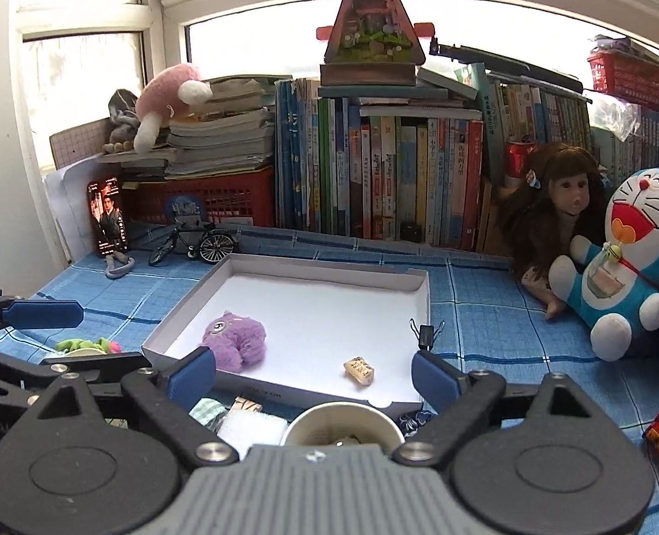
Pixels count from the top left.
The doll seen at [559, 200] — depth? 41.4 cm
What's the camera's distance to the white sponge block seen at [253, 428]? 23.3 cm
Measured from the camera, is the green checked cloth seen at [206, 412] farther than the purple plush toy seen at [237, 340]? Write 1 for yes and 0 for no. 0
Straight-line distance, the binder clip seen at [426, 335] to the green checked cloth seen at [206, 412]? 22.6 cm
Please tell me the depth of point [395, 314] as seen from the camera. 43.2 cm
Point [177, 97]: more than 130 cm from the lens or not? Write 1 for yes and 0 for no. 0
